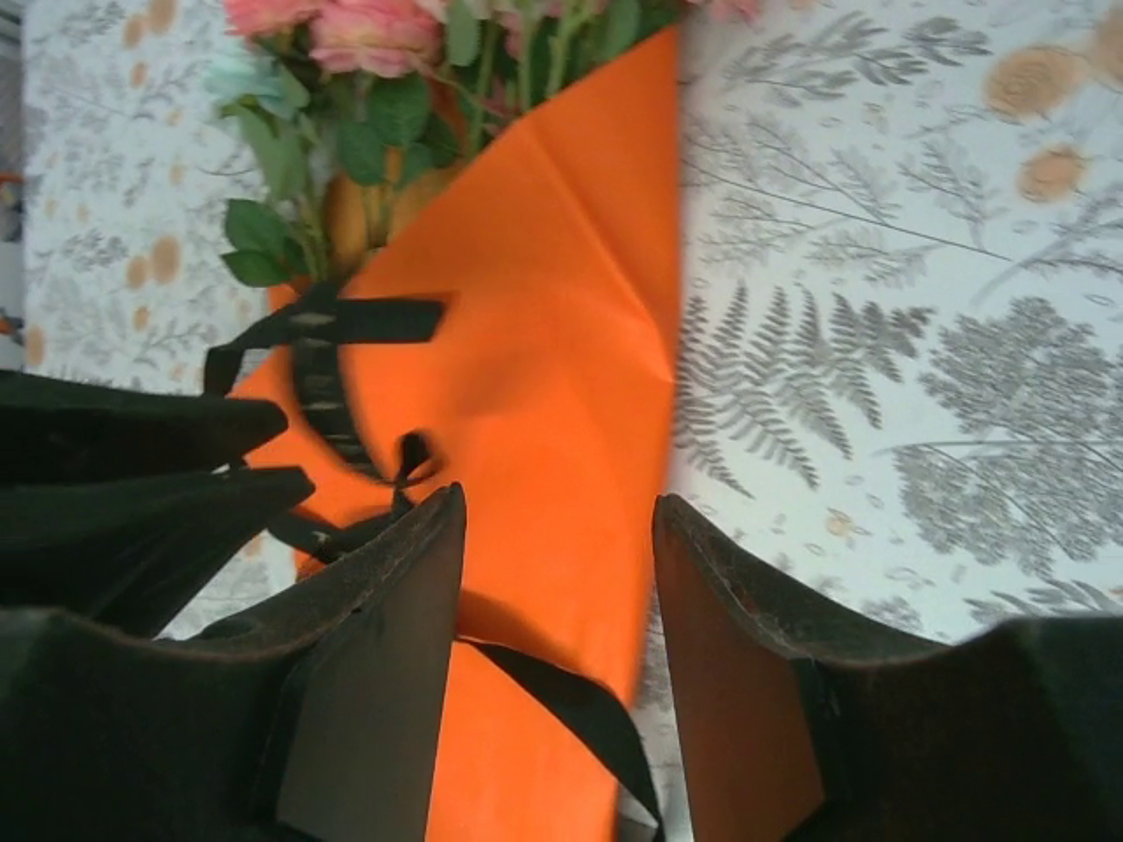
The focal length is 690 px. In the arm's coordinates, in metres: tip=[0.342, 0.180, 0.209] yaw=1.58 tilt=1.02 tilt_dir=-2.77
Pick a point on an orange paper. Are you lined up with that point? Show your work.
Orange paper: pixel (539, 390)
Spot straight below the gripper: (775, 478)
Error right in the image ~ -0.104 m
Error up in the image ~ 0.042 m
Image right, in the arm's axes = (cos(yaw), sin(yaw)) = (cos(1.58), sin(1.58)) = (-0.009, 1.000)
Image up, in the arm's axes = (-sin(yaw), cos(yaw)) = (-1.000, -0.009)
Move = error right * image right + error up * image up = -0.104 * (-0.009, 1.000) + 0.042 * (-1.000, -0.009) = (-0.041, -0.104) m
Target = tip + move = (0.342, 0.180) + (-0.041, -0.104) = (0.301, 0.076) m
Length of the move = sqrt((-0.041)**2 + (-0.104)**2) = 0.112 m
Lined up (within 0.02 m)? 0.112 >= 0.02, so no
